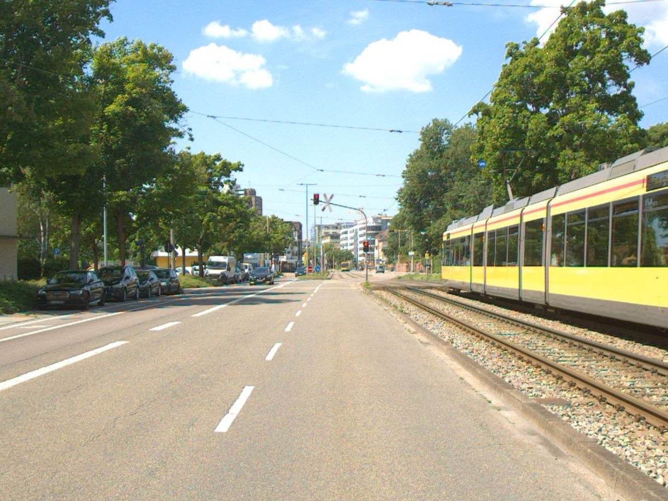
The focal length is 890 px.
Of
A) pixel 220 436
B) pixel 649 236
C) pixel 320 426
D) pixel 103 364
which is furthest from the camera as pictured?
pixel 649 236

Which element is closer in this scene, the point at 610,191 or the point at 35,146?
the point at 610,191

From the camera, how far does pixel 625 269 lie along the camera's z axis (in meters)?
17.2

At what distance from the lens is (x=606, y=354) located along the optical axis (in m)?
14.9

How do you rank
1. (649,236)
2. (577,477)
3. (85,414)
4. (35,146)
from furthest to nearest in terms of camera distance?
1. (35,146)
2. (649,236)
3. (85,414)
4. (577,477)

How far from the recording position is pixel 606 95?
182 feet

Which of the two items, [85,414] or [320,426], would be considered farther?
[85,414]

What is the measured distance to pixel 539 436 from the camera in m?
7.97

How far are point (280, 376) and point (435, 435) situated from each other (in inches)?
176

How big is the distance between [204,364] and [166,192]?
43219 millimetres

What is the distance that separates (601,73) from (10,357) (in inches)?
1870

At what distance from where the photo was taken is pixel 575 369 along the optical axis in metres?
13.0

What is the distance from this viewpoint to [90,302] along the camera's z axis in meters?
34.8

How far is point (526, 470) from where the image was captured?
652 cm

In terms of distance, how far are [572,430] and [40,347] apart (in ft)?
40.5

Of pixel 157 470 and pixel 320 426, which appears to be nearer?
pixel 157 470

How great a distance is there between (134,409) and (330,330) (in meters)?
11.1

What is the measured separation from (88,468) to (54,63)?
3007 centimetres

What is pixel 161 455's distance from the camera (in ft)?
23.0

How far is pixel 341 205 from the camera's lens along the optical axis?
64.4 m

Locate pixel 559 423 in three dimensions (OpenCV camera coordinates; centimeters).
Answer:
(203, 149, 797)

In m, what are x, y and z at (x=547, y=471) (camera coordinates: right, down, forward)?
(1.59, 1.57, 6.58)

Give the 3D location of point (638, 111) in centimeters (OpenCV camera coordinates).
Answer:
(1871, -813, 5459)
